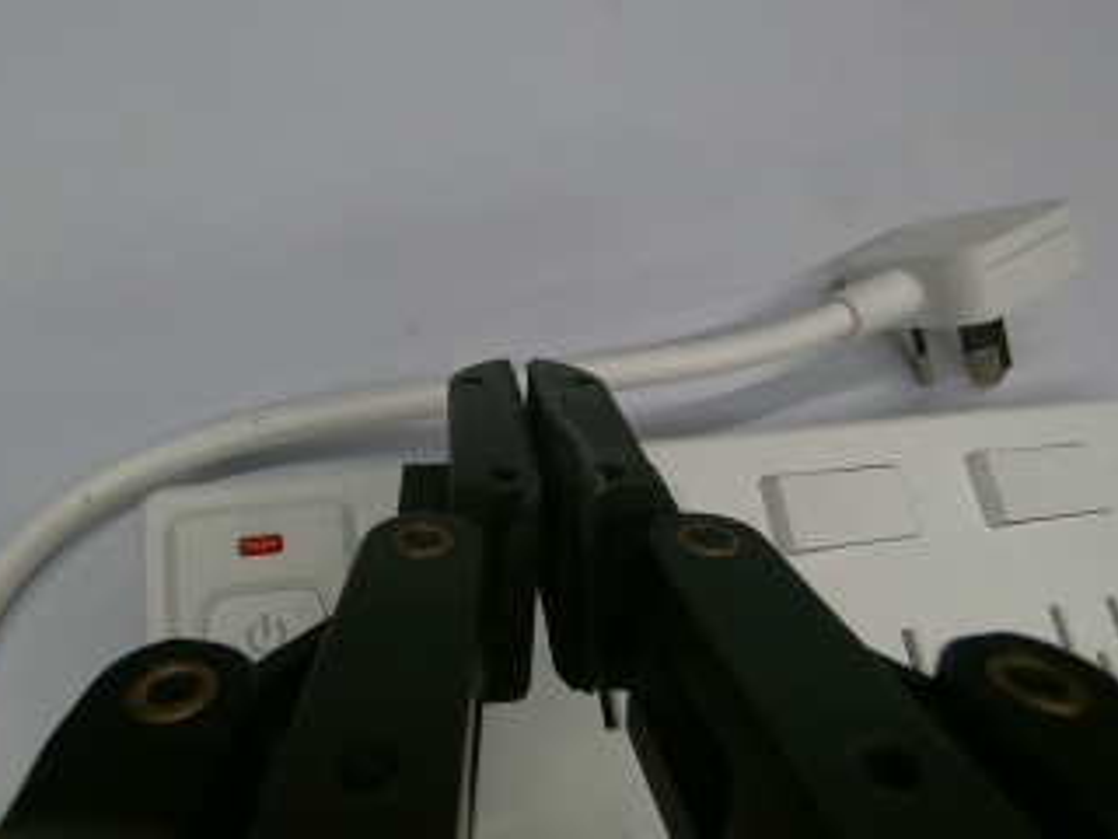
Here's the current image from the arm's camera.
Which side edge of the frame is the white rectangular plastic power strip closest to: left or right?

right

If the photo were rotated 180 degrees, which side of the button located at x=840, y=508 would the white rectangular plastic power strip be on, right or left?

left

If the button located at x=840, y=508 is the target, which direction of camera turn would correct the aim, right or left?

right

